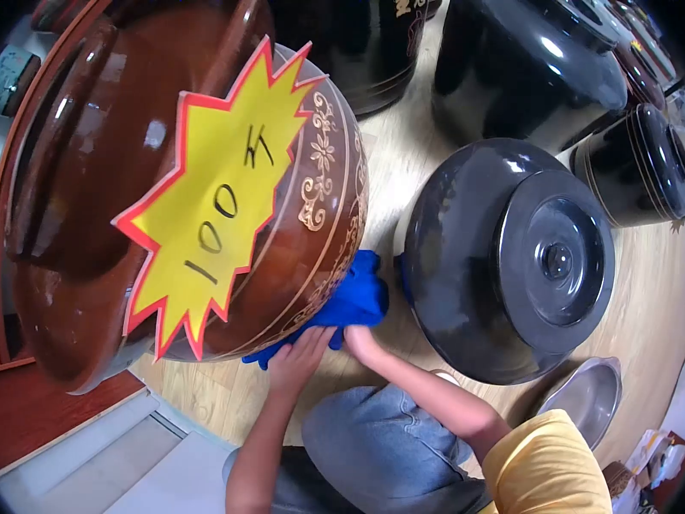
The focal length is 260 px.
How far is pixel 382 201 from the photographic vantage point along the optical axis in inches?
21.64

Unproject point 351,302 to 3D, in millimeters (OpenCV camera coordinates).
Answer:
(11, 59, 334)

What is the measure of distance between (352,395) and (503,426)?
0.217 meters

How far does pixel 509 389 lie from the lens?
0.497 metres

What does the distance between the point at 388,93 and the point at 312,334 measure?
50.5 cm

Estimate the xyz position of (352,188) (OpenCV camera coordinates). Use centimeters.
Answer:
(0.9, -6.2, 23.5)

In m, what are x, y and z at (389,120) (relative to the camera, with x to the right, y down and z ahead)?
(0.110, -0.316, 0.547)

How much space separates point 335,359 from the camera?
1.797 ft

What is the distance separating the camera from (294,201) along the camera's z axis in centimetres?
18.5

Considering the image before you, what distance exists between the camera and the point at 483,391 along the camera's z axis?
0.509 metres

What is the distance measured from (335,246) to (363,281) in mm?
128

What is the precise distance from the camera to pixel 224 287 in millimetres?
134

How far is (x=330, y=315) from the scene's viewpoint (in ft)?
1.071

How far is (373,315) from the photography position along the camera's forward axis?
0.348m

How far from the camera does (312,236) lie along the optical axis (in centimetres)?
20.8
